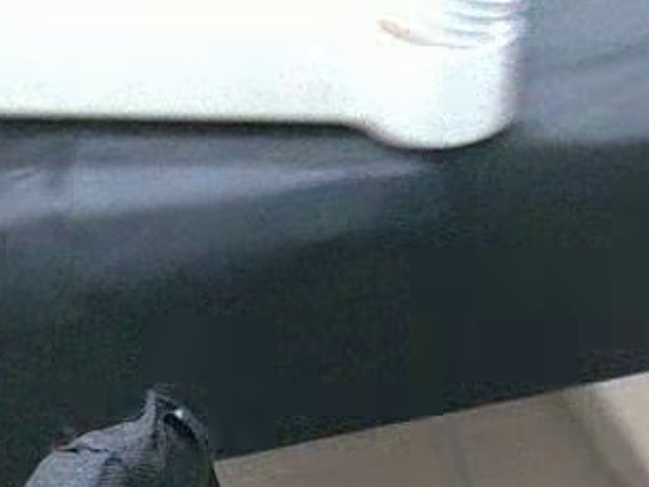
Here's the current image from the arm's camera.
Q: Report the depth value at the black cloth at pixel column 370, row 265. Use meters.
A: ~0.344 m
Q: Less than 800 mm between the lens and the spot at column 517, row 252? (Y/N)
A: Y
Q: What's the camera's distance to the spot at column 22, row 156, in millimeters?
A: ~375 mm
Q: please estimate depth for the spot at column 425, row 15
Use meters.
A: ~0.322 m
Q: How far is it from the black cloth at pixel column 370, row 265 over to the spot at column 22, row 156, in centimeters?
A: ~15.3 cm
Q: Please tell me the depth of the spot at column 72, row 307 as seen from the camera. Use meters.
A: ~0.339 m
